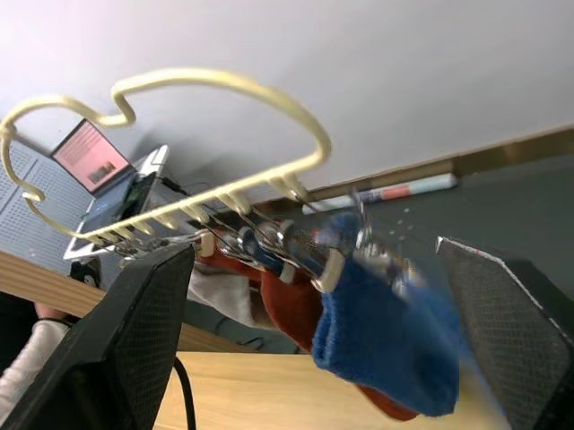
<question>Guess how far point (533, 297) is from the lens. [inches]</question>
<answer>2.6</answer>
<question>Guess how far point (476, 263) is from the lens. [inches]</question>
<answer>3.4</answer>
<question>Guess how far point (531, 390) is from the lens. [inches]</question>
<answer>2.6</answer>
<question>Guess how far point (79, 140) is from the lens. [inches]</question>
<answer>47.8</answer>
